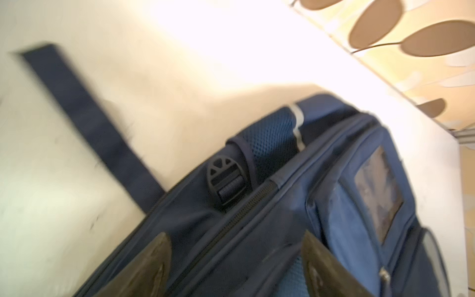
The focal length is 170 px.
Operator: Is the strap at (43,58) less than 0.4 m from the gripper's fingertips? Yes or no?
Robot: Yes
